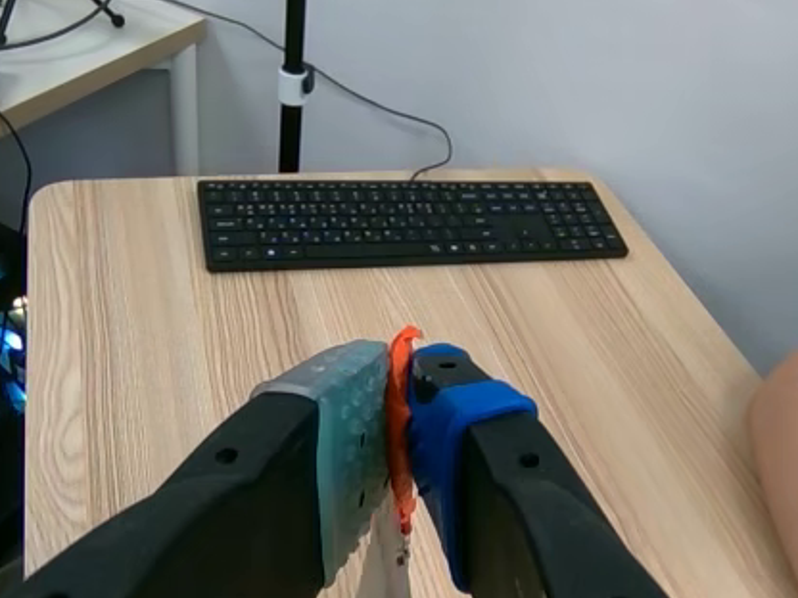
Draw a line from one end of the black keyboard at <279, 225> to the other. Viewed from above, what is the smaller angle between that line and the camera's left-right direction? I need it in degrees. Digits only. 13
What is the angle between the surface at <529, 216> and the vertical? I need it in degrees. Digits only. 88
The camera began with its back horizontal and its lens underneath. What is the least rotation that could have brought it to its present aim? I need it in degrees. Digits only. 48
